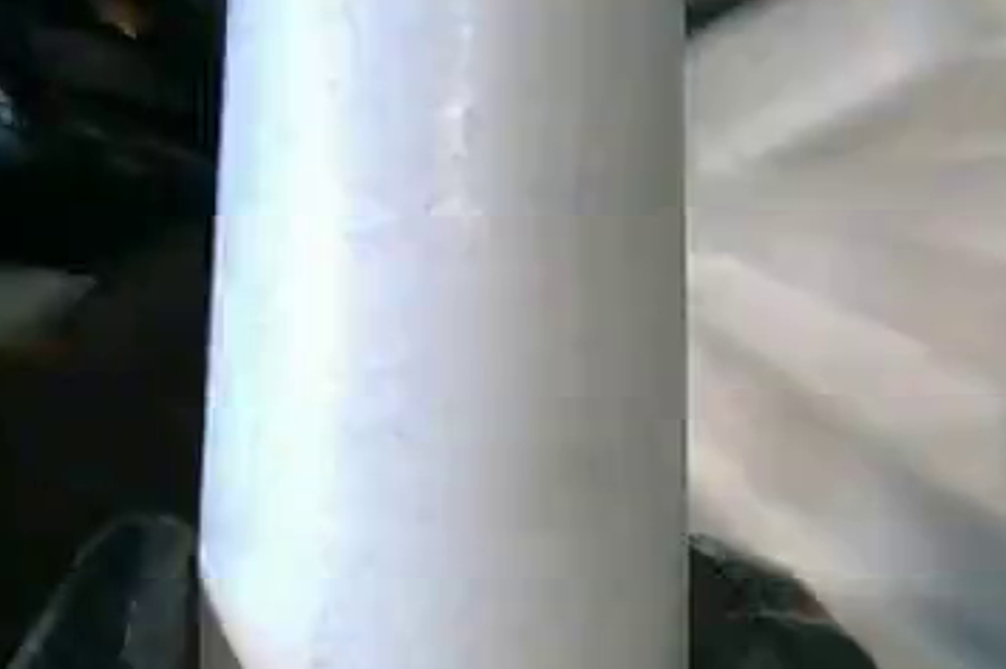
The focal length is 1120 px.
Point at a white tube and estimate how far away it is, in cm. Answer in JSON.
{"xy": [443, 508], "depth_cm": 8.6}
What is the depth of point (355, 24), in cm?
9.4
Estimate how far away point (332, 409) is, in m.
0.089
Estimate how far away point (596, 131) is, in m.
0.092
